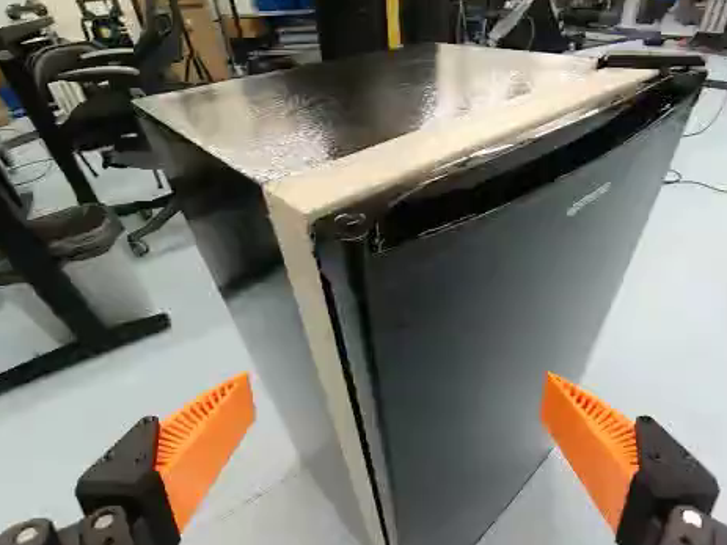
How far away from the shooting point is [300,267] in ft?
0.769

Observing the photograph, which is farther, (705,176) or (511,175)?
(705,176)

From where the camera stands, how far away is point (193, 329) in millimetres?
1257

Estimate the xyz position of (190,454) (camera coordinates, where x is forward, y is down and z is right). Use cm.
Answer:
(13.1, 6.3, -5.9)

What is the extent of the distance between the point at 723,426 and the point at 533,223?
41.54 inches

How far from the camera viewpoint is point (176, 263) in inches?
62.42

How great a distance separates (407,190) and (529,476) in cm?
80.1

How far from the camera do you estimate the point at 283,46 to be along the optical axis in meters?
4.716

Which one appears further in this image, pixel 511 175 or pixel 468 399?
pixel 468 399

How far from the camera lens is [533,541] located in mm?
668

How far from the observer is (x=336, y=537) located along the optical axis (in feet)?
2.339

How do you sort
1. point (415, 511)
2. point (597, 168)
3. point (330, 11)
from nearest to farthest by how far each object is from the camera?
point (597, 168)
point (415, 511)
point (330, 11)

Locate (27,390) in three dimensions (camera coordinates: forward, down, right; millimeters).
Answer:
(1107, 334, -940)

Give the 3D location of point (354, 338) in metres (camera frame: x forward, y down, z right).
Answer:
(0.222, 0.040, -0.005)

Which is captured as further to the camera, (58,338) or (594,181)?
(58,338)

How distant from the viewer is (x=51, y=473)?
892 mm

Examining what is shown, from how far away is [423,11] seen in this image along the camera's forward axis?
4040mm

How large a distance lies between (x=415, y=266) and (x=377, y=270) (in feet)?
0.088

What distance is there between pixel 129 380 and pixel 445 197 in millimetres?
1187

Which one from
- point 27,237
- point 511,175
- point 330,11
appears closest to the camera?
point 511,175

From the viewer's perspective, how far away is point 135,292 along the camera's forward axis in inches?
50.12

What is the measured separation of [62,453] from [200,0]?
4.736 metres

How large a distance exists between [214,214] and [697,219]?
6.915ft
